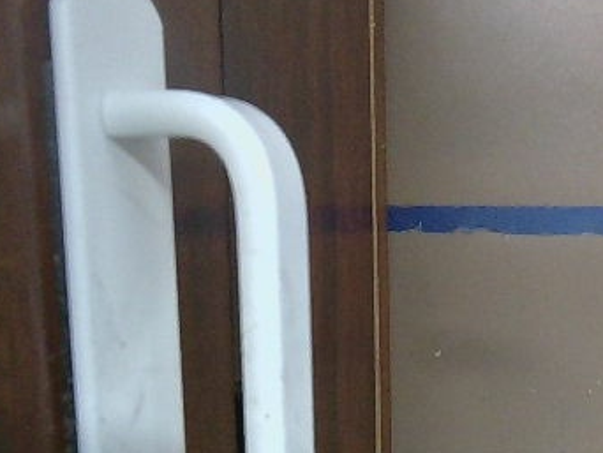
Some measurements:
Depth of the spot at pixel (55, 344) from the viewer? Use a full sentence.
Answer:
The spot at pixel (55, 344) is at a depth of 13.3 centimetres.
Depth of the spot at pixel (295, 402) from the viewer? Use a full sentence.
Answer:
From where the picture was taken, the spot at pixel (295, 402) is about 13.3 centimetres away.
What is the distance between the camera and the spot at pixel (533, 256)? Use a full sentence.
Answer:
Relative to the camera, the spot at pixel (533, 256) sits at a depth of 27.3 centimetres.
